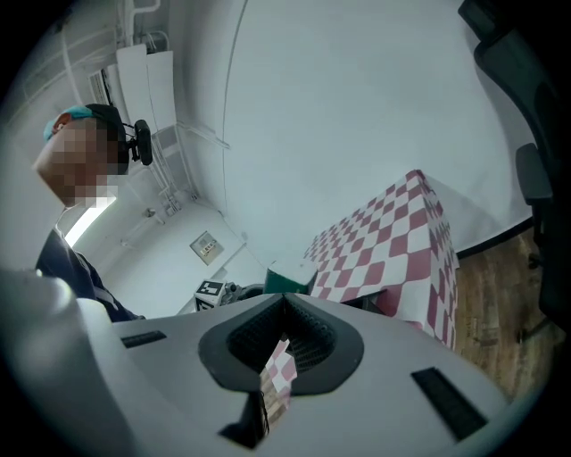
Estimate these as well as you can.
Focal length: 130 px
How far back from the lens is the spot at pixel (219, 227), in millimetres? 2647
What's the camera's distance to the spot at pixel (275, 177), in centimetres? 113.7
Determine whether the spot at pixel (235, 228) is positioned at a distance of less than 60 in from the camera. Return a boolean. False
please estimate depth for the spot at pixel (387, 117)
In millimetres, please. 429
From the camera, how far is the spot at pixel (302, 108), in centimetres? 63.1
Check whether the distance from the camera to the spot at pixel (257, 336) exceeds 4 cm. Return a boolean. True
